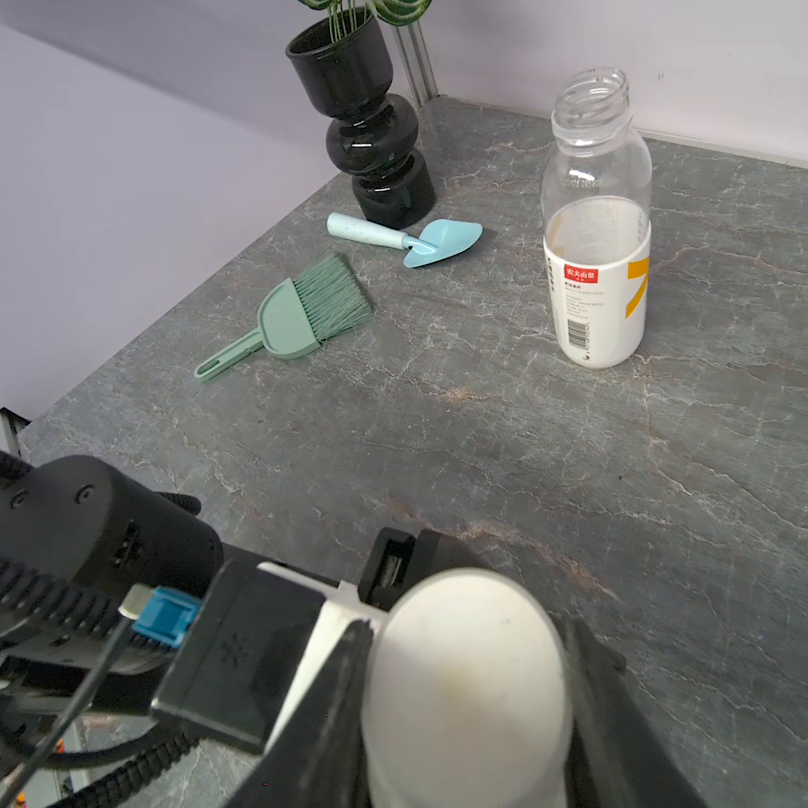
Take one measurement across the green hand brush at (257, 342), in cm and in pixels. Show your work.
Actual size ~ 19.1 cm
Edge pixels: (198, 379), (357, 281)
Apparent size = sqrt((357 - 198)**2 + (379 - 281)**2) = 187 px
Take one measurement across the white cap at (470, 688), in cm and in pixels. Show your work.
Actual size ~ 3.4 cm
Edge pixels: (366, 688), (565, 688)
Apparent size = 565 - 366 = 199 px
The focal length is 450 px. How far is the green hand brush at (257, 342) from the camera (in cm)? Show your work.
Distance from the camera = focal length * actual size / apparent size = 450 * 19.1 / 187 = 46.0 cm
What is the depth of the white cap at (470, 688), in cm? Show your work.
Distance from the camera = focal length * actual size / apparent size = 450 * 3.4 / 199 = 7.7 cm
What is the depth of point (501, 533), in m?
0.308
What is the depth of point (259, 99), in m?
0.575
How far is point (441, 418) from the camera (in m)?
0.373
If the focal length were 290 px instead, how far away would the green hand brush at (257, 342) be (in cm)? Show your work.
Distance from the camera = focal length * actual size / apparent size = 290 * 19.1 / 187 = 29.6 cm
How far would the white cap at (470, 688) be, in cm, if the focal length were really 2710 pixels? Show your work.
Distance from the camera = focal length * actual size / apparent size = 2710 * 3.4 / 199 = 46.3 cm
